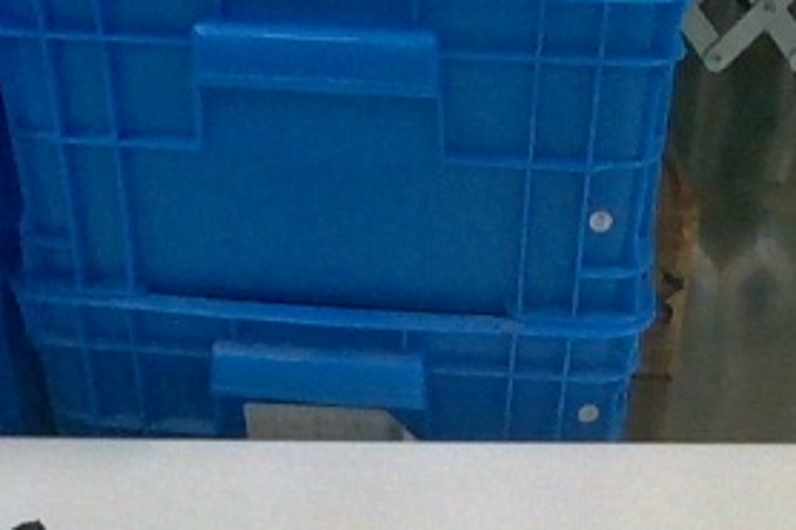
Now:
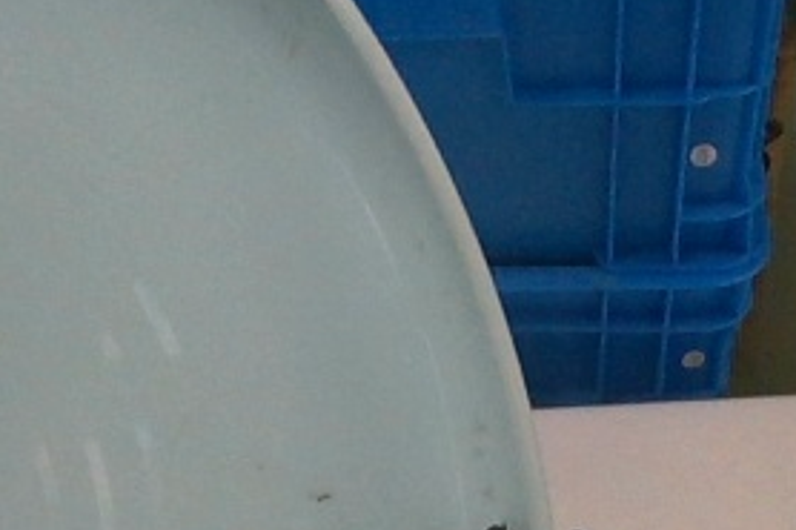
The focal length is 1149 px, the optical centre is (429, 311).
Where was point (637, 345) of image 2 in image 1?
[539, 394]
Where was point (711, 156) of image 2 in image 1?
[607, 222]
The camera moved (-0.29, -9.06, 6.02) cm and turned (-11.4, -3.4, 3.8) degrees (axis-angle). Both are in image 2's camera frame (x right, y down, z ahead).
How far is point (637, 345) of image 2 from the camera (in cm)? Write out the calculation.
Same point in image 1: (539, 394)
Lens distortion: small
Corrected for the turn = (539, 394) rotated by (11.4, 3.4, -3.8) degrees = (607, 154)
Parallax in y = 154 - 345 = -191 px
Pixels from centre = 154 - 311 = -157 px
Depth = (focal length × move down - pixels from centre × move ahead) / parallax = (1149 × (-9.06) - (-157) × 6.02) / (-191) = (-10409.94 - (-945.14)) / (-191) = -9464.8 / (-191) = 49.6 cm
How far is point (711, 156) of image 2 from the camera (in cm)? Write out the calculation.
Same point in image 1: (607, 222)
Lens distortion: small
Corrected for the turn = (607, 222) rotated by (11.4, 3.4, -3.8) degrees = (671, -32)
Parallax in y = -32 - 156 = -188 px
Pixels from centre = -32 - 311 = -343 px
Depth = (focal length × move down - pixels from centre × move ahead) / parallax = (1149 × (-9.06) - (-343) × 6.02) / (-188) = (-10409.94 - (-2064.86)) / (-188) = -8345.08 / (-188) = 44.4 cm
